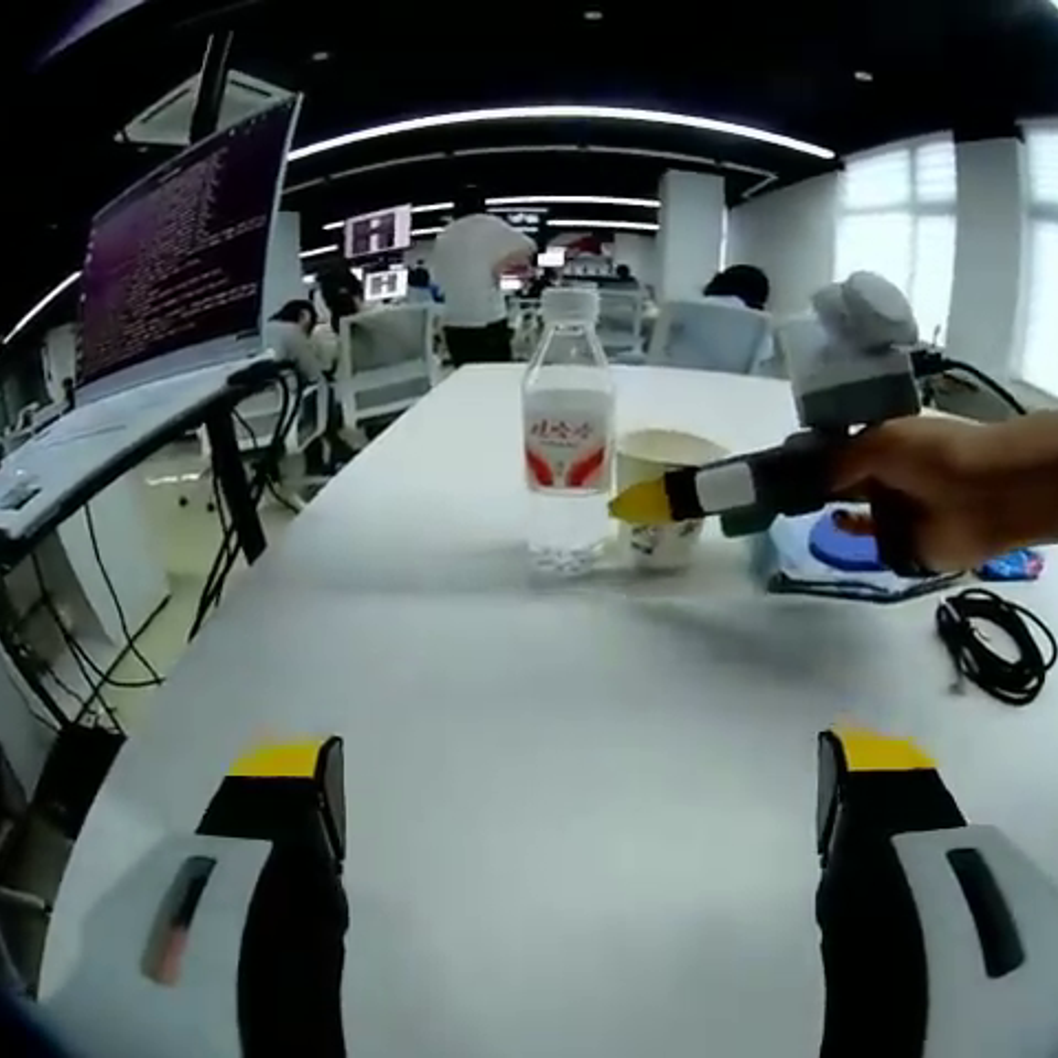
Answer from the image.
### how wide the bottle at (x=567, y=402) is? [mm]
~48 millimeters.

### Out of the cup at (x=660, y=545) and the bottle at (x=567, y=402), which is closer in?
The bottle.

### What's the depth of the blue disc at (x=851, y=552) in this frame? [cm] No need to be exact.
~31 centimeters.

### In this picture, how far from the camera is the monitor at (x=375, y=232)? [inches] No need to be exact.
~99 inches.

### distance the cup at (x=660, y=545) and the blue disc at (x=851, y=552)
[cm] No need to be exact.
~16 centimeters.

